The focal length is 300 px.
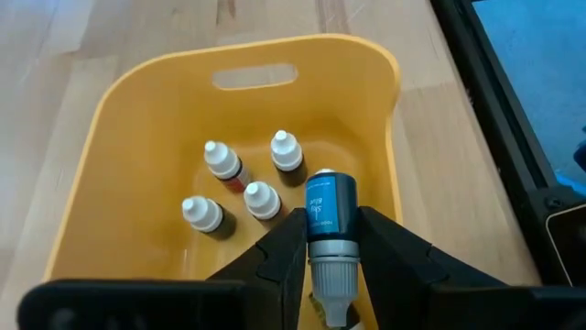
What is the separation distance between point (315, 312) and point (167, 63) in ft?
0.52

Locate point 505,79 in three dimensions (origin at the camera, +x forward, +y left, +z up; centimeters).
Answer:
(19.8, -14.2, 6.0)

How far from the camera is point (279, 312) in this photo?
0.06 m

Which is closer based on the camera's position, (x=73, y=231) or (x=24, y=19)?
(x=73, y=231)

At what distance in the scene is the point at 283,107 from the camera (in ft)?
0.60

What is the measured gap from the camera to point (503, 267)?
167 mm

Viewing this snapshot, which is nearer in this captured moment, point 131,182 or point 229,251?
point 131,182

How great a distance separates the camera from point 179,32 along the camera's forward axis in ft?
0.91

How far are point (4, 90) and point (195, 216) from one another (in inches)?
10.90

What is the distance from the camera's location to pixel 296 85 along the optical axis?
168mm

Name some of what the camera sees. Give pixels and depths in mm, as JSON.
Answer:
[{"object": "yellow plastic bin", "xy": [367, 63], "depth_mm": 141}]

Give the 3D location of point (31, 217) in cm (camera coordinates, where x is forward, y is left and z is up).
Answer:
(22.4, 20.2, -3.8)

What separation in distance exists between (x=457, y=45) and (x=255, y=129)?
164 millimetres

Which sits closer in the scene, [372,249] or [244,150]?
[372,249]

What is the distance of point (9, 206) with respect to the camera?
231mm

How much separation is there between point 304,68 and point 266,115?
0.141 feet

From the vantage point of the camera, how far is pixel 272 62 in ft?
0.52

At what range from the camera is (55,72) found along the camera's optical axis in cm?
27.9
